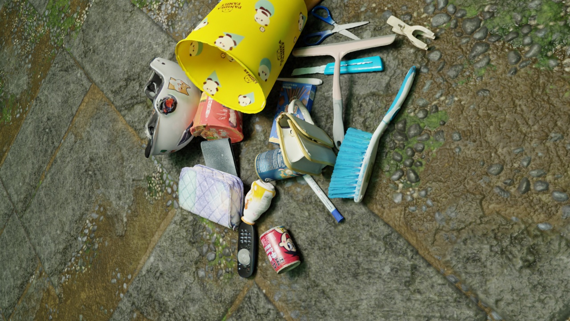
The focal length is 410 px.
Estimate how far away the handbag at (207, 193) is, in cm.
106.8
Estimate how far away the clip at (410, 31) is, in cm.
85.8
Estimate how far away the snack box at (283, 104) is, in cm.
99.9
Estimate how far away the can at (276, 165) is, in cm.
96.3
